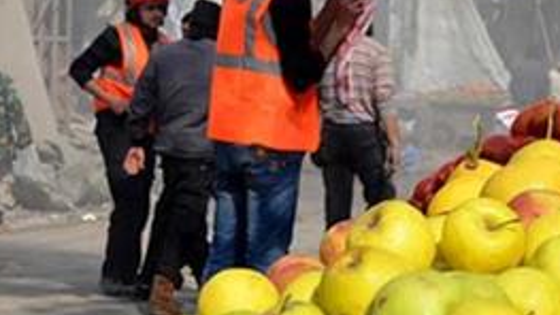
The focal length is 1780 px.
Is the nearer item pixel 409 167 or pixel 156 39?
pixel 156 39

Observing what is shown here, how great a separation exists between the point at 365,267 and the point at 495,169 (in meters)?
1.09

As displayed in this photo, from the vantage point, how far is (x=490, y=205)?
3742 millimetres

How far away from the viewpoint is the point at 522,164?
4342 millimetres

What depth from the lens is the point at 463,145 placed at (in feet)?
88.8

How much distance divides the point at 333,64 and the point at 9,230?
649cm

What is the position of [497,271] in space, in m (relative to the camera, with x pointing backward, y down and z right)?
(-3.66, 0.23, 0.44)

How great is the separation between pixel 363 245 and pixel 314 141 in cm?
323

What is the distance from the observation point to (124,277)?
401 inches

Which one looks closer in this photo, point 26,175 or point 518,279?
point 518,279

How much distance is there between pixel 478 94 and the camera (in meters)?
28.4

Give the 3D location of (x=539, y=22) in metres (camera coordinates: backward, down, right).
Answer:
(-34.84, -2.62, 5.02)

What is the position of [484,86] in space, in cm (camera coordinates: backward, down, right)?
(-2901, -115, 329)

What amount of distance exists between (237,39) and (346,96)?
2.67 m

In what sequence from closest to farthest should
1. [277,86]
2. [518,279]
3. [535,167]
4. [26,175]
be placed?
[518,279], [535,167], [277,86], [26,175]

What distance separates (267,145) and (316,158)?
2646 mm

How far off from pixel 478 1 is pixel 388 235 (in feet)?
104

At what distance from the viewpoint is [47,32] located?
76.5 ft

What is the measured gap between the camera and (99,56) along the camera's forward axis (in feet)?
32.1

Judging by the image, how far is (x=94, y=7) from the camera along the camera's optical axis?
81.8 ft

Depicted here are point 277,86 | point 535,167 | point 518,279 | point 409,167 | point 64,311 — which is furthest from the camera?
point 409,167

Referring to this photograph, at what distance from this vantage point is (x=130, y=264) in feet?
33.2

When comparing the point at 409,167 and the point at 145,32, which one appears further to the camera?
the point at 409,167
